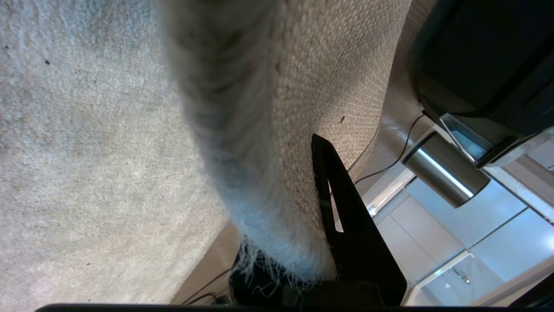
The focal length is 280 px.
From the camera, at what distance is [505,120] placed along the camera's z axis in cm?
36.2

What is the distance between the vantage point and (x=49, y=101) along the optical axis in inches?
6.72

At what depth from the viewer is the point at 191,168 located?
12.55 inches

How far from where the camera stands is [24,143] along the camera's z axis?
18.0 centimetres

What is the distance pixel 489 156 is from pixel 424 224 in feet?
7.263

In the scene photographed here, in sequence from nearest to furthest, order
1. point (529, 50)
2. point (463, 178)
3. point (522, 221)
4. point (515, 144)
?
point (529, 50) < point (515, 144) < point (463, 178) < point (522, 221)

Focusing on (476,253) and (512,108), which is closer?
(512,108)

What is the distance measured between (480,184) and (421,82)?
0.855 meters

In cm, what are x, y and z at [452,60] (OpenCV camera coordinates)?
(26.5, -15.1, 42.2)

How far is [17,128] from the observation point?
17.1cm

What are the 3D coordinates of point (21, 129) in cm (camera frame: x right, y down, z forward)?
(-16.1, -1.9, 17.3)

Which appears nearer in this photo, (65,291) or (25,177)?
(25,177)

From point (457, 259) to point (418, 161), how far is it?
1.580 meters

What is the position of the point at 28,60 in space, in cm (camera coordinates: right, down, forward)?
(-13.5, -5.3, 14.9)

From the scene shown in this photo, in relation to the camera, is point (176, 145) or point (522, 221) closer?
point (176, 145)

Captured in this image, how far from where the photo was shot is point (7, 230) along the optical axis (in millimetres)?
222

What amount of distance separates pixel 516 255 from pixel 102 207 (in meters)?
2.735

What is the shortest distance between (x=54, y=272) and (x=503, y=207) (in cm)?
267.0

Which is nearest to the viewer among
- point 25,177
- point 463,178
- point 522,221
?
point 25,177

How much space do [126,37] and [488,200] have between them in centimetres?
264.8

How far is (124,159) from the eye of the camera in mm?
244

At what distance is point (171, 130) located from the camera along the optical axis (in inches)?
10.02

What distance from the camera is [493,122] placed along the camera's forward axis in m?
0.382
